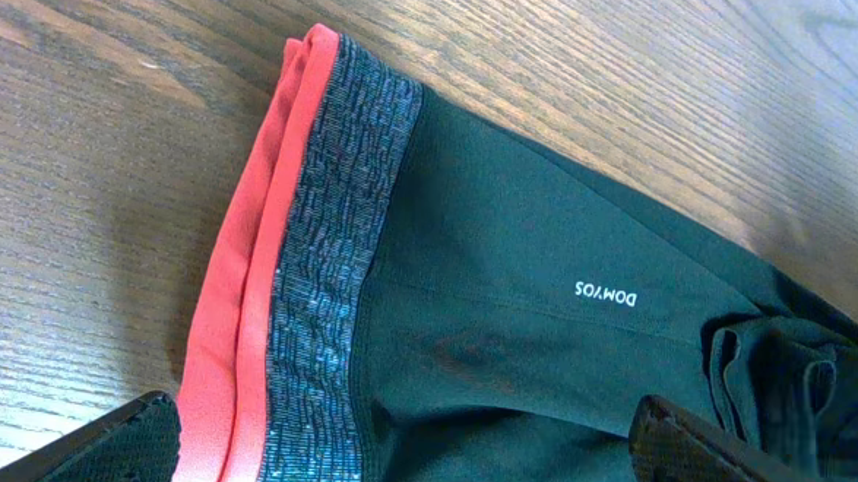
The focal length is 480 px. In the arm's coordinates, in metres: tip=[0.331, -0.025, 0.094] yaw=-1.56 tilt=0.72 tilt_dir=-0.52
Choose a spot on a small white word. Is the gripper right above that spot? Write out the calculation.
Small white word: at (607, 292)
Spot straight below the gripper: (303, 376)
Gap right in the picture ≈ 0.163 m
Gap up in the picture ≈ 0.035 m
Picture right, in the arm's axes = (cos(yaw), sin(yaw)) = (cos(-1.56), sin(-1.56)) = (0.011, -1.000)
Picture up, in the arm's axes = (-sin(yaw), cos(yaw)) = (1.000, 0.011)
Move = gap right × picture right + gap up × picture up = 0.163 × (0.011, -1.000) + 0.035 × (1.000, 0.011) = (0.037, -0.163) m
Target = tip + move = (0.331, -0.025) + (0.037, -0.163) = (0.368, -0.188) m
Distance to move = √(0.037² + (-0.163)²) = 0.167 m
Lined up (within 0.02 m)? 0.167 ≥ 0.02, so no
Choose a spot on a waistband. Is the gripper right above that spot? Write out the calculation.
Waistband: at (329, 281)
Spot straight below the gripper: (303, 376)
Gap right in the picture ≈ 0.009 m
Gap up in the picture ≈ 0.034 m
Picture right, in the arm's axes = (cos(yaw), sin(yaw)) = (cos(-1.56), sin(-1.56)) = (0.011, -1.000)
Picture up, in the arm's axes = (-sin(yaw), cos(yaw)) = (1.000, 0.011)
Move = gap right × picture right + gap up × picture up = 0.009 × (0.011, -1.000) + 0.034 × (1.000, 0.011) = (0.034, -0.009) m
Target = tip + move = (0.331, -0.025) + (0.034, -0.009) = (0.365, -0.034) m
Distance to move = √(0.034² + (-0.009)²) = 0.035 m
Lined up (within 0.02 m)? 0.035 ≥ 0.02, so no
